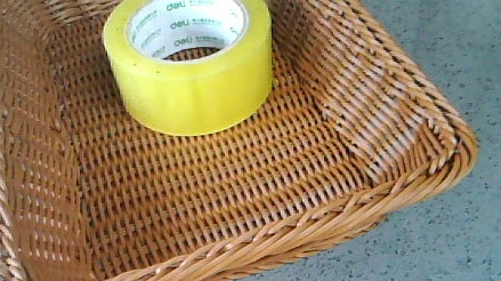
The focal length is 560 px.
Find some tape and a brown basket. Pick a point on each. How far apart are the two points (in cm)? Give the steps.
Tape: at (203, 95), depth: about 34.6 cm
Brown basket: at (112, 217), depth: about 33.6 cm
Offset in the image plane: about 9.3 cm
Depth offset = 34.6 - 33.6 = 1.0 cm
Distance = sqrt(offset in the image plane^2 + depth offset^2) = sqrt(9.3^2 + 1.0^2) = 9.4 cm
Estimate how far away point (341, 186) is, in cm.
33.4
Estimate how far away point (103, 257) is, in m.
0.317
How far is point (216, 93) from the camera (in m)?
0.347
